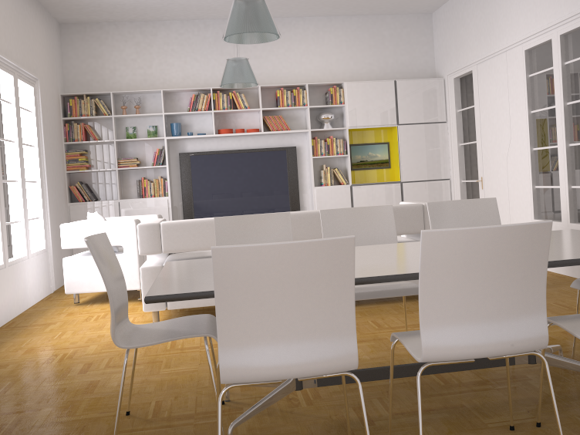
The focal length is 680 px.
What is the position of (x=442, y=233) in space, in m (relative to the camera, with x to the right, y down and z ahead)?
(0.51, 0.05, 2.28)

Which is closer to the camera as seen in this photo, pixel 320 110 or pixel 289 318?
pixel 289 318

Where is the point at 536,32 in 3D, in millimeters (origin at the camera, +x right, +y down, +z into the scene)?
(2538, -1903, 6891)

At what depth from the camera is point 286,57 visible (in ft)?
32.5

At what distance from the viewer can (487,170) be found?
853 cm

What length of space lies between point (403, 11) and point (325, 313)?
8453mm

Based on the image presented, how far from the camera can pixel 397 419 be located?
314 centimetres

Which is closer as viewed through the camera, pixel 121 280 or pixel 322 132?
pixel 121 280

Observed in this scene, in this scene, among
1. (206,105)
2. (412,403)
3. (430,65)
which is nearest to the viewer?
(412,403)

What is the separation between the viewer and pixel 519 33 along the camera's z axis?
7353 millimetres

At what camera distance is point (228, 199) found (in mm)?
9739

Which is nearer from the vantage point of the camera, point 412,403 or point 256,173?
point 412,403

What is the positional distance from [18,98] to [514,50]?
17.6 feet

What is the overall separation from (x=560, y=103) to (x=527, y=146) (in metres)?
0.84

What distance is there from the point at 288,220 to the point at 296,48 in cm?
617

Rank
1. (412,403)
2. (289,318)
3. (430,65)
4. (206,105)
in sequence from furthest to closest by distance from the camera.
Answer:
1. (430,65)
2. (206,105)
3. (412,403)
4. (289,318)

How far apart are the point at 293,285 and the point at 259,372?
1.02ft

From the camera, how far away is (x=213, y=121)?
373 inches

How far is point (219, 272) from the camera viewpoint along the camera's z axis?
2237mm

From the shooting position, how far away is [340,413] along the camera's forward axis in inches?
129

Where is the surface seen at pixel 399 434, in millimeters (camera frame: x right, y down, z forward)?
(474, 935, 2957)

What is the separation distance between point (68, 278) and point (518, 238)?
5610mm

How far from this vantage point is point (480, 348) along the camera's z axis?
237cm
